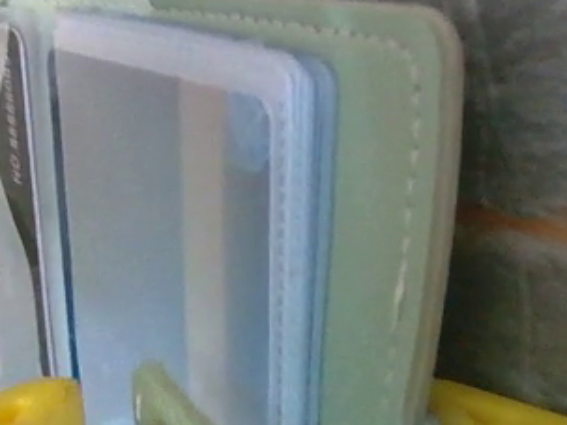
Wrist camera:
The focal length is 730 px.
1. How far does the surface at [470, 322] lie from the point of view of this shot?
Looks like 9.0 cm.
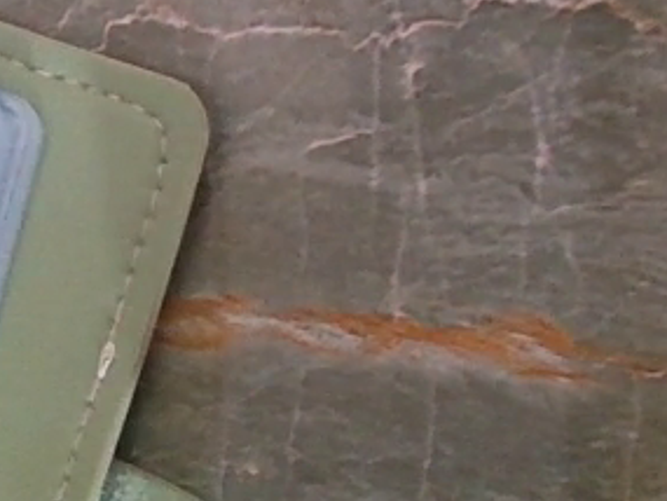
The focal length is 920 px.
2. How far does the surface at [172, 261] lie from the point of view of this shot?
Looks like 9.4 cm.
